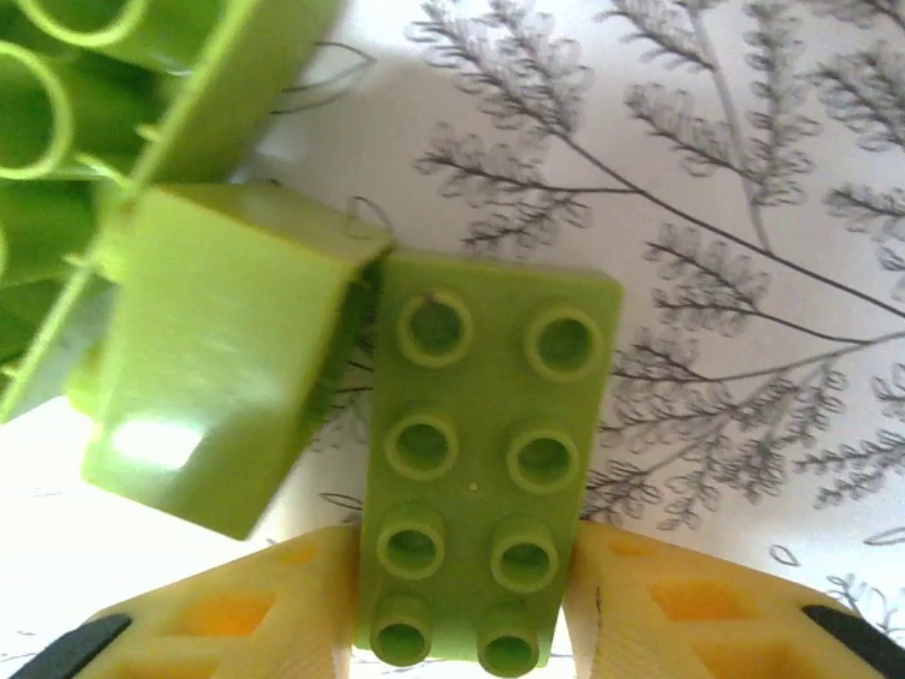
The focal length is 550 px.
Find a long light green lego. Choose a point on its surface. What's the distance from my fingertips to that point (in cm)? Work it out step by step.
Where the fingertips would meet: pixel (463, 549), depth ~ 9.3 cm
Long light green lego: pixel (491, 367), depth ~ 7.3 cm
Forward = object depth - fingertip depth = 7.3 - 9.3 = -2.0 cm
Right of the fingertips ~ 0.3 cm
Down from the fingertips ~ -3.2 cm
Straight-line distance = sqrt(forward**2 + right**2 + down**2) = sqrt((-2.0)**2 + 0.3**2 + (-3.2)**2) = 3.8 cm
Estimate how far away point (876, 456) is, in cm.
8.6
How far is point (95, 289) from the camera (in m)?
0.060
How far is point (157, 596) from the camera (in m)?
0.068
